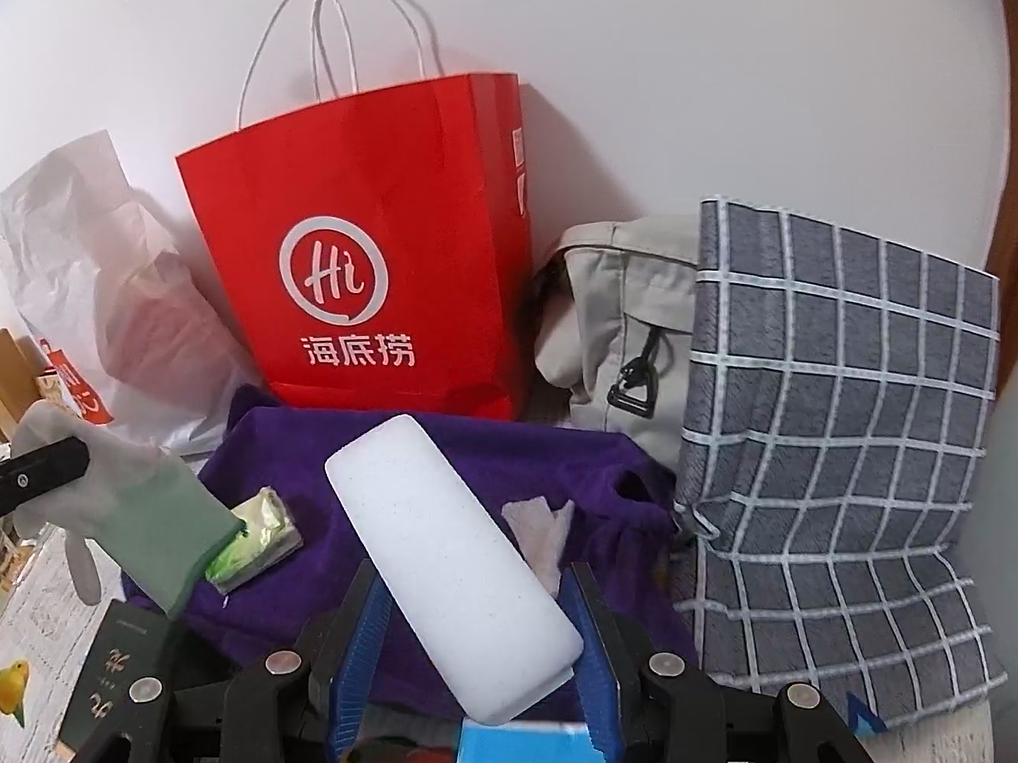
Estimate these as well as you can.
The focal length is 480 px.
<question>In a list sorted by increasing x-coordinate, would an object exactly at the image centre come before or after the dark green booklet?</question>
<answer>after</answer>
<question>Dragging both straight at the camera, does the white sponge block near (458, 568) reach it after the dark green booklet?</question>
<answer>no</answer>
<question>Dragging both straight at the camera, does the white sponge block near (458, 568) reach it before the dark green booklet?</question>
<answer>yes</answer>
